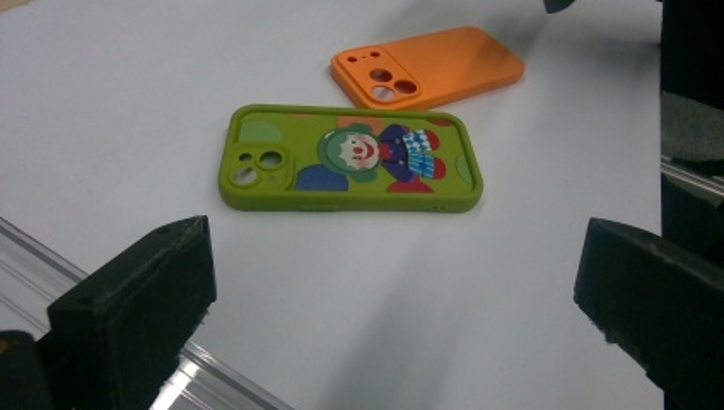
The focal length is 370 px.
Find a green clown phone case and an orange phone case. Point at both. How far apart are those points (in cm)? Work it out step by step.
Green clown phone case: pixel (315, 158), depth ~ 21.0 cm
Orange phone case: pixel (420, 72), depth ~ 27.2 cm
Offset in the image plane ~ 10.0 cm
Depth offset = 27.2 - 21.0 = 6.2 cm
Total distance = sqrt(offset in the image plane**2 + depth offset**2) = sqrt(10.0**2 + 6.2**2) = 11.8 cm
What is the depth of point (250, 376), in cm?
15.1
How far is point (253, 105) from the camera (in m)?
0.229
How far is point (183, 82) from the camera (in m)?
0.258
